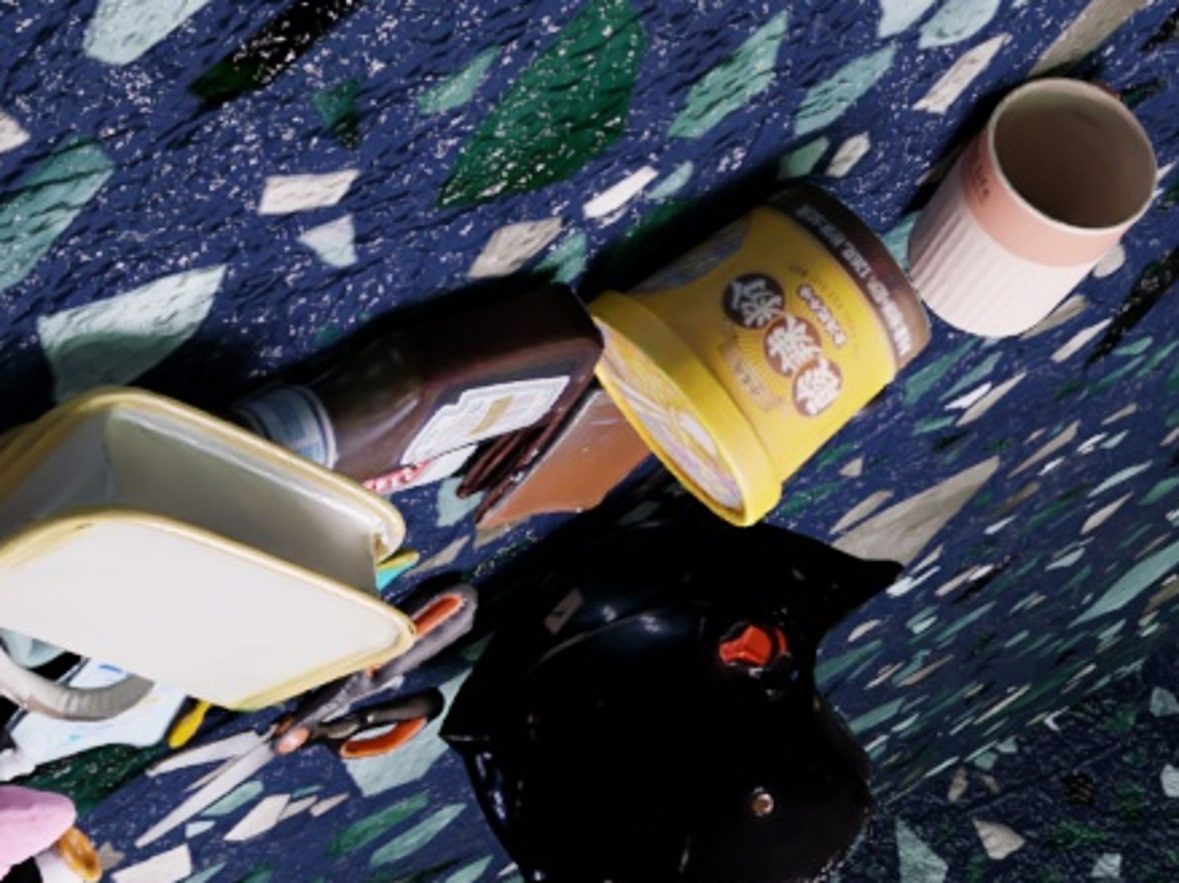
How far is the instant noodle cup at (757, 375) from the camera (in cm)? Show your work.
Edge pixels: (866, 224), (645, 445)
Physical size across the line of sight ≈ 13.6 cm
Apparent size = √((866 - 645)² + (445 - 224)²) = 313 px
Focal length ≈ 2460 px
Distance = focal length · physical size / apparent size = 2460 · 13.6 / 313 = 106.9 cm
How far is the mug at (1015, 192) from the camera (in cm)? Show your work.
Edge pixels: (1115, 95), (945, 323)
Physical size across the line of sight ≈ 13.5 cm
Apparent size = √((1115 - 945)² + (323 - 95)²) = 284 px
Distance = focal length · physical size / apparent size = 2460 · 13.5 / 284 = 116.9 cm
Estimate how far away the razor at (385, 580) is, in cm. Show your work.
Edge pixels: (416, 549), (328, 698)
Physical size across the line of sight ≈ 8.6 cm
Apparent size = √((416 - 328)² + (698 - 549)²) = 173 px
Distance = focal length · physical size / apparent size = 2460 · 8.6 / 173 = 122.3 cm
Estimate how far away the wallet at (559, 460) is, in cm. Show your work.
Edge pixels: (476, 535), (616, 403)
Physical size across the line of sight ≈ 9.3 cm
Apparent size = √((616 - 476)² + (535 - 403)²) = 192 px
Distance = focal length · physical size / apparent size = 2460 · 9.3 / 192 = 119.2 cm
